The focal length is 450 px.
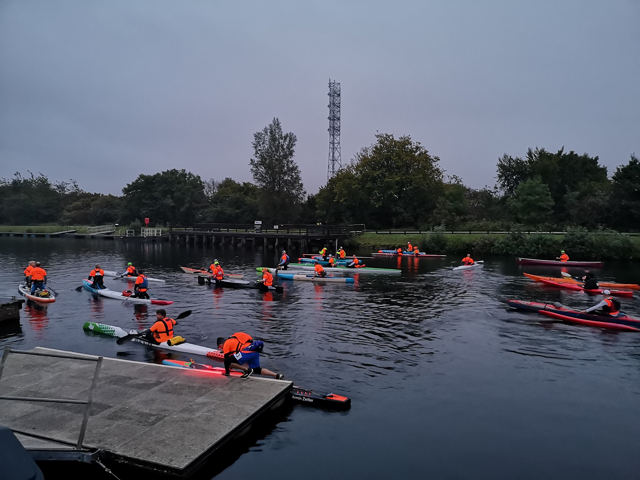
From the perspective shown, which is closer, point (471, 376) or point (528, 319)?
point (471, 376)

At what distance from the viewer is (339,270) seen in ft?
119

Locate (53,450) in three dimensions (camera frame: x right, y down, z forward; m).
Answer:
(-4.98, 3.94, 8.37)

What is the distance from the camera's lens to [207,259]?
48.1 meters

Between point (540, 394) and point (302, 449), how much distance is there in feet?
24.4

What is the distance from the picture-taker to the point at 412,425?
36.7 feet

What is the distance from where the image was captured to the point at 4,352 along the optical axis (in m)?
7.41

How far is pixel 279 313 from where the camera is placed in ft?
74.6

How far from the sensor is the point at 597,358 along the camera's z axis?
52.1ft

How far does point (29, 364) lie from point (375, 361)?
35.4ft

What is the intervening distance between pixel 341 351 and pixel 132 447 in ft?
29.7

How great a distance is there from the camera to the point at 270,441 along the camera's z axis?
10.3 meters

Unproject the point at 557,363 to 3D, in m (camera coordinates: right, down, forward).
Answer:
(8.14, 4.26, 15.38)

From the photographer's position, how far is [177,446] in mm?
8820

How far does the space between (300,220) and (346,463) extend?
7072 cm

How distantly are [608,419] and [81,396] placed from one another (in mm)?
13393

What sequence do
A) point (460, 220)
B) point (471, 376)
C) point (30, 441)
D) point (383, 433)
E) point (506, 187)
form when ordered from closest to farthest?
point (30, 441), point (383, 433), point (471, 376), point (460, 220), point (506, 187)

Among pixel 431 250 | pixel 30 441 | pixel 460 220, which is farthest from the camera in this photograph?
pixel 460 220

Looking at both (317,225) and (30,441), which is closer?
(30,441)

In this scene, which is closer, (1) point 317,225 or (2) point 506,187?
(1) point 317,225

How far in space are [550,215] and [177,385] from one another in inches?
2577

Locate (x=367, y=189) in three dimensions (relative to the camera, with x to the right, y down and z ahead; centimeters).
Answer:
(715, -763, 6775)

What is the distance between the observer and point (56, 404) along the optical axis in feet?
35.1
